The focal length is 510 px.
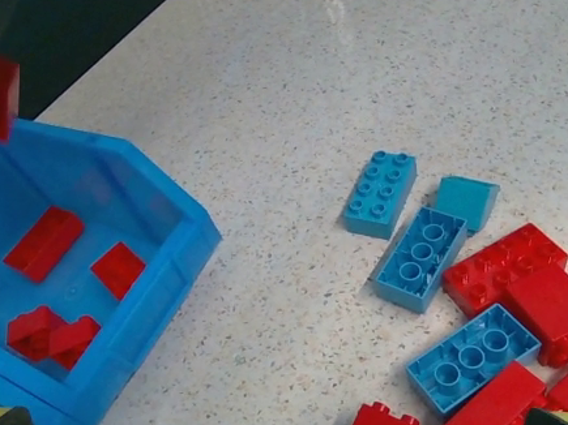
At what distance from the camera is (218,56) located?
1.885 ft

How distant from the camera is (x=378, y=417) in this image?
9.80 inches

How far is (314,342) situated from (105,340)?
12.9 cm

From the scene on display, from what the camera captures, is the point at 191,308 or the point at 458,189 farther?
the point at 191,308

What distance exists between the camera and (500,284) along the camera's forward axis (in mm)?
290

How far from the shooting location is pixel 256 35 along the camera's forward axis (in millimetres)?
581

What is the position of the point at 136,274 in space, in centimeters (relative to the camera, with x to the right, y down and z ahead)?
(-10.7, 4.5, 36.3)

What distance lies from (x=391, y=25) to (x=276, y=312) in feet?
1.08

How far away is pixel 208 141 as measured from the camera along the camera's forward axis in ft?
1.58

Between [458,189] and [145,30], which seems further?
[145,30]

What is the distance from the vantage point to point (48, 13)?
59.1 centimetres

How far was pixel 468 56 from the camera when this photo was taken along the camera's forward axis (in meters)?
0.46

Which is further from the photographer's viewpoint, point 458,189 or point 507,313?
point 458,189

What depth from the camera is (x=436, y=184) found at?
14.79 inches

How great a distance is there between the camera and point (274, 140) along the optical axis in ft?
1.50

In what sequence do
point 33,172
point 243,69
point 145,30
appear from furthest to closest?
point 145,30, point 243,69, point 33,172

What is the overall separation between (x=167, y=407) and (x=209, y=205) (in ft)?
0.56

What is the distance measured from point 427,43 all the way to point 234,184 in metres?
0.23

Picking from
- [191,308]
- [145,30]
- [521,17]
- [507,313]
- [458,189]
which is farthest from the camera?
[145,30]

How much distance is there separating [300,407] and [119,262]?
17.4 cm

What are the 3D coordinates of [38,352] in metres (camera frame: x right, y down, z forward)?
(-0.176, 0.101, 0.352)

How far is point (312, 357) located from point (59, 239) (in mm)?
243

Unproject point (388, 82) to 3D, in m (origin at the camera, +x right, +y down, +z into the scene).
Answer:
(0.093, -0.115, 0.465)
